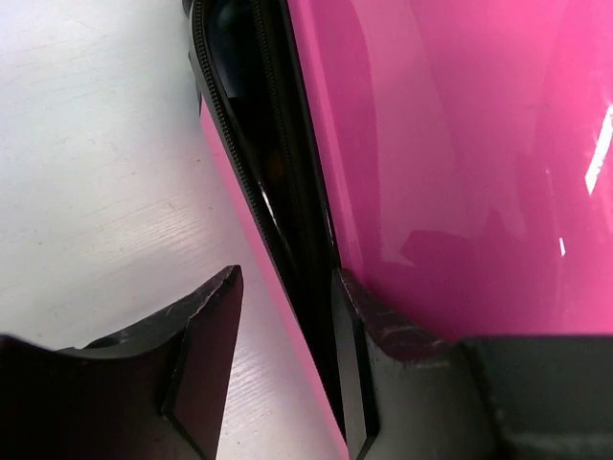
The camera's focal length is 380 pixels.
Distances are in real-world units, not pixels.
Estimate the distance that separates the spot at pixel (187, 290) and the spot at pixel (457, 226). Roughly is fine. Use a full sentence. From the spot at pixel (187, 290) to the spot at pixel (457, 226) it is 18cm.
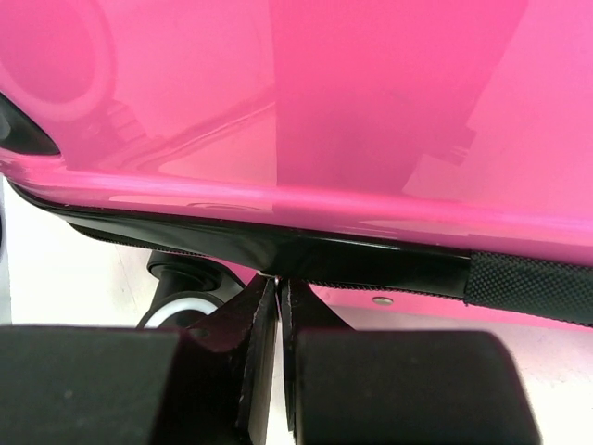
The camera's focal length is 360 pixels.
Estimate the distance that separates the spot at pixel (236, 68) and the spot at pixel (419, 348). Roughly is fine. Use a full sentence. From the spot at pixel (236, 68) to the spot at pixel (419, 348) it is 6cm.
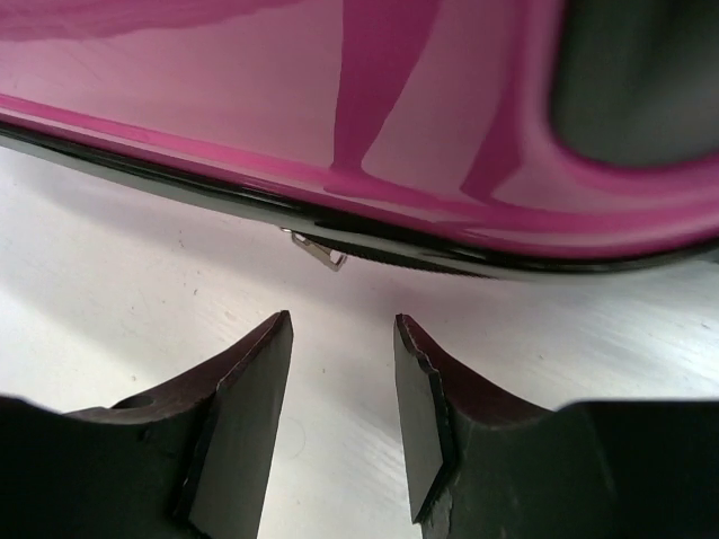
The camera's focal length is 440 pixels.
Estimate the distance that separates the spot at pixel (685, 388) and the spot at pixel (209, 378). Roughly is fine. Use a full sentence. From the spot at pixel (685, 388) to the spot at pixel (209, 378) it is 19cm.
